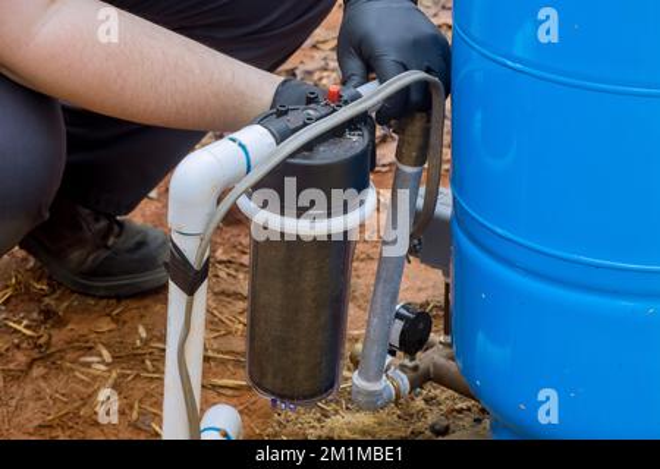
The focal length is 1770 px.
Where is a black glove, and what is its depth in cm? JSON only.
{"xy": [295, 93], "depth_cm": 207.1}
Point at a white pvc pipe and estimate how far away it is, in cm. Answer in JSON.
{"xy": [187, 236], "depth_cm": 181.5}
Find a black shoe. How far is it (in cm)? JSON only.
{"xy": [99, 252], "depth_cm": 269.6}
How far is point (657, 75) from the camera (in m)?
1.791
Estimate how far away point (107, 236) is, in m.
2.716
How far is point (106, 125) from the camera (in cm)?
260.3
